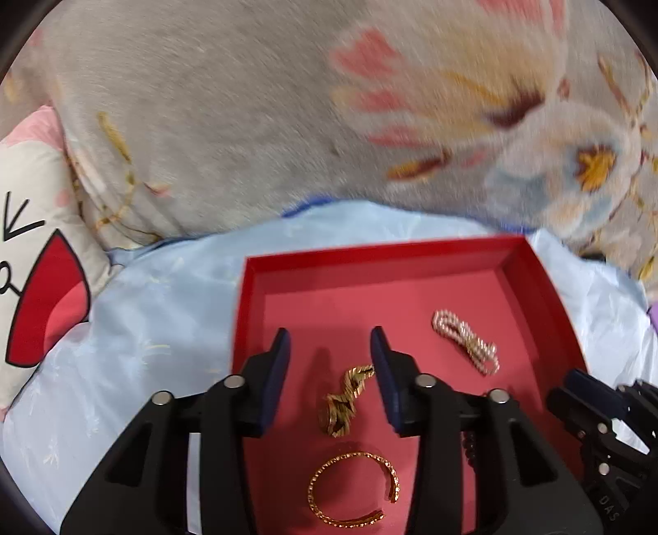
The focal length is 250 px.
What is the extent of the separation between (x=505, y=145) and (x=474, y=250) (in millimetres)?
95

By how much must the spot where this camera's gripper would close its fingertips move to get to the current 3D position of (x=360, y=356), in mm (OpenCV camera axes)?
(23, 30, 46)

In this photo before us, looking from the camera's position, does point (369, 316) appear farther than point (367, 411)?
Yes

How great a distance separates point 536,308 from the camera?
16.3 centimetres

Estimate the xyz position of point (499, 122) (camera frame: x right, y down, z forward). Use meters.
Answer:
(0.129, -0.110, 0.136)

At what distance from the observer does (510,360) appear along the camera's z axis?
159mm

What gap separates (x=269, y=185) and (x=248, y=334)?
138 mm

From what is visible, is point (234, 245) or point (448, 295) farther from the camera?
point (234, 245)

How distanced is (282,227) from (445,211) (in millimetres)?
161

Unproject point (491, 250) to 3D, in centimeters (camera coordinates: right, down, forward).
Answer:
(14.4, -1.4, 19.1)

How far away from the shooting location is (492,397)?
2.44 inches

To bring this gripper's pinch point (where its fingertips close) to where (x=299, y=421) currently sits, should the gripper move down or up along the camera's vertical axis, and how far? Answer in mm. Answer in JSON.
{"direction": "down", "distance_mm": 69}

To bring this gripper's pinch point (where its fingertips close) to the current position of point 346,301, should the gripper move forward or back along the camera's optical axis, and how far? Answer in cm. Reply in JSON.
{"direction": "forward", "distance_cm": 7.5}

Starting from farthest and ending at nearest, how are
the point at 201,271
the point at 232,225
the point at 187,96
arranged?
1. the point at 232,225
2. the point at 201,271
3. the point at 187,96

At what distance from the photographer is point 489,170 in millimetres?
178

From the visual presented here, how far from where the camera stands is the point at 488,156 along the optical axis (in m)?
0.165

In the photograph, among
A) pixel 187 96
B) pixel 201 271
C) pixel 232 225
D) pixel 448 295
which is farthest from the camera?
pixel 232 225

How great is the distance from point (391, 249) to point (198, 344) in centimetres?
17.3

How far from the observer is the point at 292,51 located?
12.0 cm

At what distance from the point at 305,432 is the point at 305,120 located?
22.2 centimetres

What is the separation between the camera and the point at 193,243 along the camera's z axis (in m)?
0.252

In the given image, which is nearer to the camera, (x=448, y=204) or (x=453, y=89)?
(x=453, y=89)

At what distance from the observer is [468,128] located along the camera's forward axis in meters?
0.149

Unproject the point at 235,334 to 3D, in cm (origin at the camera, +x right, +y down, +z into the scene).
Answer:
(-5.6, 4.0, 14.0)

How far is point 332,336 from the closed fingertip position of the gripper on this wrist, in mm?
59

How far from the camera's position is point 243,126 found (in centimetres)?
17.1

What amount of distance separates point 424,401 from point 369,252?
12.7 cm
